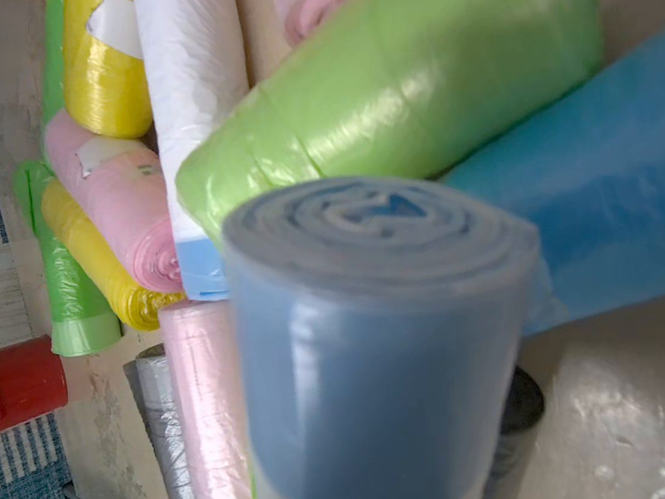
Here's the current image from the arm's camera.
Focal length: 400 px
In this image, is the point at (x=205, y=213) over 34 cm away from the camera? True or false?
false
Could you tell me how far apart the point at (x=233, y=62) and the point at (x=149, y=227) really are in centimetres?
8.4 cm
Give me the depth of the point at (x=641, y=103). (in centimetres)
7.1 cm
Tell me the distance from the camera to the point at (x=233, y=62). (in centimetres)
18.3 cm
